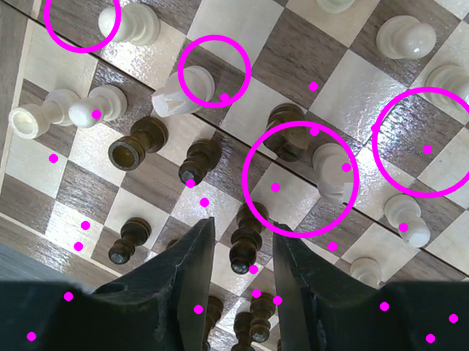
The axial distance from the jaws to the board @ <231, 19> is 0.058 meters.
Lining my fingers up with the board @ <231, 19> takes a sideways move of 0.004 meters to the left.
